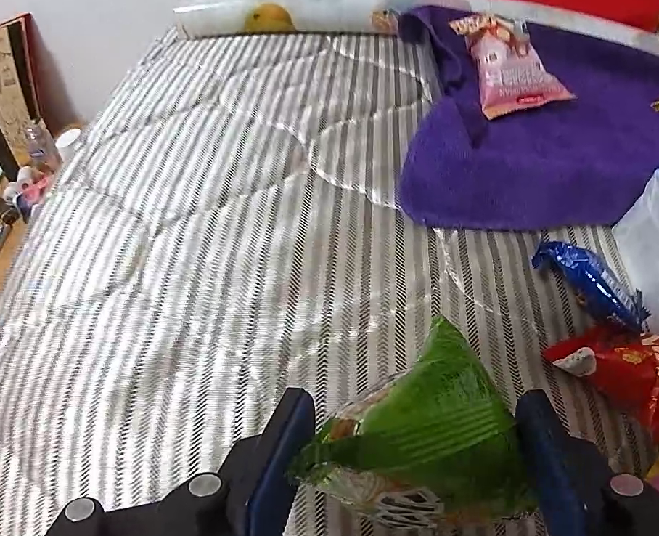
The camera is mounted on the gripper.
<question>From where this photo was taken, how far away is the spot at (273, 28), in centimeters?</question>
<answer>34.3 cm</answer>
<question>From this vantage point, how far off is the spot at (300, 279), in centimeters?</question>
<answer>20.0 cm</answer>
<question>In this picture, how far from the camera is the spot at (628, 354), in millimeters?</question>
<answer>140 mm</answer>
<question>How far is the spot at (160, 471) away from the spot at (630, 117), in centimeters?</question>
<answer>38.3 cm</answer>
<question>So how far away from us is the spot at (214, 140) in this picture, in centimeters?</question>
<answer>26.6 cm</answer>
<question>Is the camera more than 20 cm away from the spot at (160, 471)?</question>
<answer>no</answer>
